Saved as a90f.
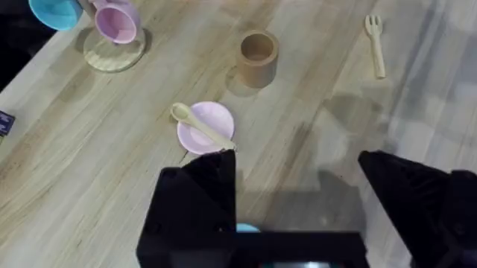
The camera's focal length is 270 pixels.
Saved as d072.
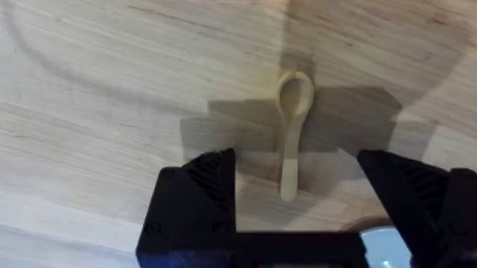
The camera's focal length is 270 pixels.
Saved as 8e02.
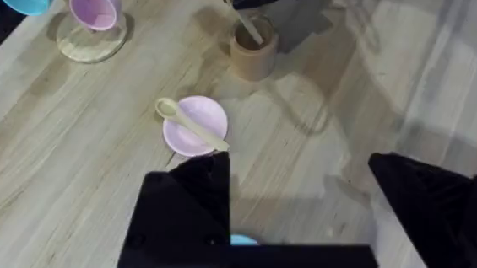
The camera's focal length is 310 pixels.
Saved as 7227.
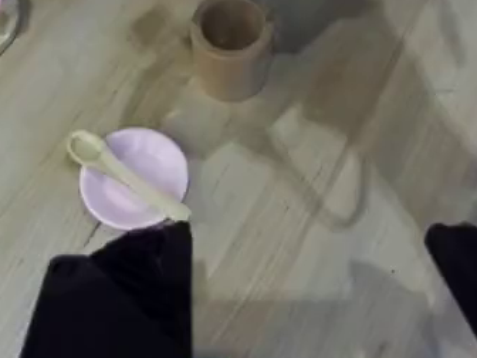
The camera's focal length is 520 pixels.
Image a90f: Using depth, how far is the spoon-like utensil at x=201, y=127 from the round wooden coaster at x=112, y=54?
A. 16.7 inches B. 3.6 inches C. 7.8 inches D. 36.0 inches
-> C
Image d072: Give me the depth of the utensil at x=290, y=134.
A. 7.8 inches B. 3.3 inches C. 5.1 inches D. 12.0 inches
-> A
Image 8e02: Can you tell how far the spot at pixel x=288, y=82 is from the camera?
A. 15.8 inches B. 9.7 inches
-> A
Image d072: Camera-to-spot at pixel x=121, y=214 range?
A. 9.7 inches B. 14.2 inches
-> A
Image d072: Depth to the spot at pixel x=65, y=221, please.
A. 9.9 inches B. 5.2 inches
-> A
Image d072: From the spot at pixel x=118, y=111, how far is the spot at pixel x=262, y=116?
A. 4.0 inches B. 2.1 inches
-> A
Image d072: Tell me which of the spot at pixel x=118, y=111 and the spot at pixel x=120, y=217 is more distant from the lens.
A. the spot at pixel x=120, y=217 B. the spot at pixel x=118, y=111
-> A
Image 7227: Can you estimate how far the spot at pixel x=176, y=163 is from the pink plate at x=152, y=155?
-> 0.8 inches
